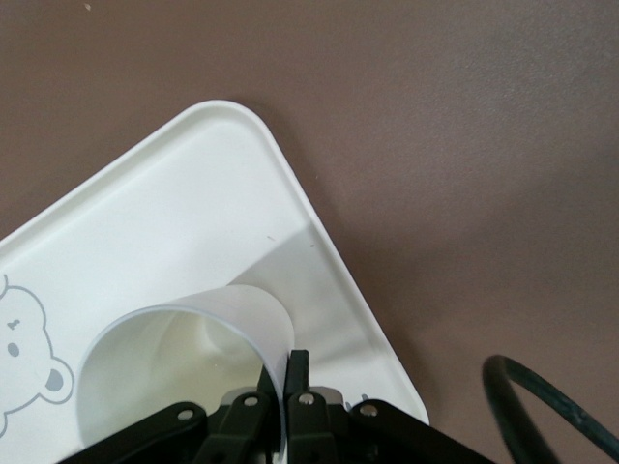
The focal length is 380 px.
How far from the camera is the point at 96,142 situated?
0.718ft

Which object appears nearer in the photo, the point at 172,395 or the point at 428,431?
the point at 428,431

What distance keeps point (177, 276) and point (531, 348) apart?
0.193 meters

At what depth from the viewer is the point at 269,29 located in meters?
0.195

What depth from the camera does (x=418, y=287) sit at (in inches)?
7.65

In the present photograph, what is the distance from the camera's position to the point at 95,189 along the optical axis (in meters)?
0.215

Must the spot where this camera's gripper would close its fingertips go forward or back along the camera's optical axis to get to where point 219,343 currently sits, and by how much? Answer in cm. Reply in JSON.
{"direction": "forward", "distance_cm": 4.3}

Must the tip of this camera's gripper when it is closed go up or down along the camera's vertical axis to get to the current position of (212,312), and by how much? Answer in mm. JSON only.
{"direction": "up", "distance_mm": 31}

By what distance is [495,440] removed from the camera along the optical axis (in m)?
0.194

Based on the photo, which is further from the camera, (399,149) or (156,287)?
(156,287)

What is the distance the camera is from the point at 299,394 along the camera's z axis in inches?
4.73

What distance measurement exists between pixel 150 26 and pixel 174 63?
2.5 centimetres

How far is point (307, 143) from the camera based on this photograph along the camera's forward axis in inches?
7.77

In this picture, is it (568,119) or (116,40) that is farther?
(116,40)

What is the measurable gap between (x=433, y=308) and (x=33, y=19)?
28.1cm

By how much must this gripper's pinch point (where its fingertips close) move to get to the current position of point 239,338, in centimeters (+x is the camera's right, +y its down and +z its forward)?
(-2.9, -0.2, 4.2)

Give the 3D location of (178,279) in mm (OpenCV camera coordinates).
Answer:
(-77, 27, 215)

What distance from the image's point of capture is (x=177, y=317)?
19.2cm

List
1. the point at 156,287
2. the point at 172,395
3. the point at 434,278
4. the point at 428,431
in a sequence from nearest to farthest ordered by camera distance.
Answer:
the point at 428,431
the point at 172,395
the point at 434,278
the point at 156,287

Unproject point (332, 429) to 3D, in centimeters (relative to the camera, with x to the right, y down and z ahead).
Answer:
(0.6, 5.6, 10.6)

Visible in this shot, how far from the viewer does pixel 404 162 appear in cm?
19.0

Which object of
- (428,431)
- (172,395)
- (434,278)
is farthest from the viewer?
(434,278)

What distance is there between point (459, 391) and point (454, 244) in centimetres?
7.8

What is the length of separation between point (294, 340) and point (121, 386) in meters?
0.086

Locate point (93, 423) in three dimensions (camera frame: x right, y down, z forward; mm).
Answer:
(-79, 69, 135)

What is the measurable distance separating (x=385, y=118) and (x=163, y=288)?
156 mm

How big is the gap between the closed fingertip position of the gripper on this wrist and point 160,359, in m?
0.061
